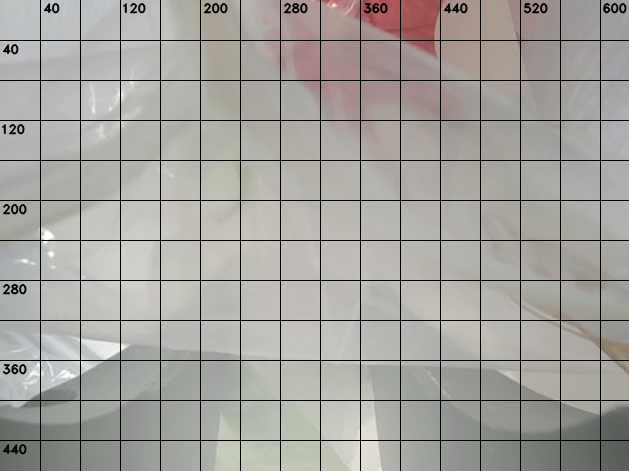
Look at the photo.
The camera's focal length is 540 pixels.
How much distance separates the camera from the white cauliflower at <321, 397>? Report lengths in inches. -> About 5.1 in.
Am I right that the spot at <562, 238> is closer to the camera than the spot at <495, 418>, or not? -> No.
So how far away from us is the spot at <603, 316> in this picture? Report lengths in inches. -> About 6.3 in.
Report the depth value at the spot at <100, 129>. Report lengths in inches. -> About 9.0 in.
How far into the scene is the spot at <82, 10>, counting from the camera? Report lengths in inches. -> About 9.0 in.
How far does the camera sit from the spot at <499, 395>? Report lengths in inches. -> About 3.0 in.
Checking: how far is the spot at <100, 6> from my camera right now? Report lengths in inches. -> About 8.8 in.
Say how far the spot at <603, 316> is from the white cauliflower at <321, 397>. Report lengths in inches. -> About 3.6 in.
